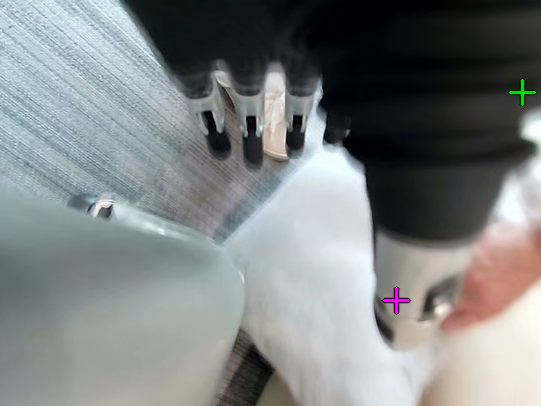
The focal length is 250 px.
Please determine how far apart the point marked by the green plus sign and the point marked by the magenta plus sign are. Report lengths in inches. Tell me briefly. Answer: About 2.4 inches.
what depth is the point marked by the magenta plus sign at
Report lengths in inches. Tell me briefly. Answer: About 3.2 inches.
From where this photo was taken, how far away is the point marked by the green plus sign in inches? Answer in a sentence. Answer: The camera is 1.9 inches from the point marked by the green plus sign.
